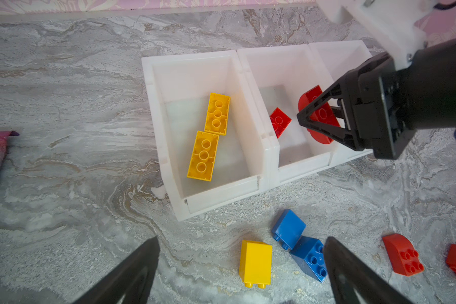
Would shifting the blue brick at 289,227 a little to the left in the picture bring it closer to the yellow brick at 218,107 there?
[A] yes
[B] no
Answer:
[A]
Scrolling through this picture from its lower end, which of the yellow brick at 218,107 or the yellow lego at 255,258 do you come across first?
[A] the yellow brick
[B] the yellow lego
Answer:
[B]
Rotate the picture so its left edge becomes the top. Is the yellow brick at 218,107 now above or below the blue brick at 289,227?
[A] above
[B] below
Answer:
[A]
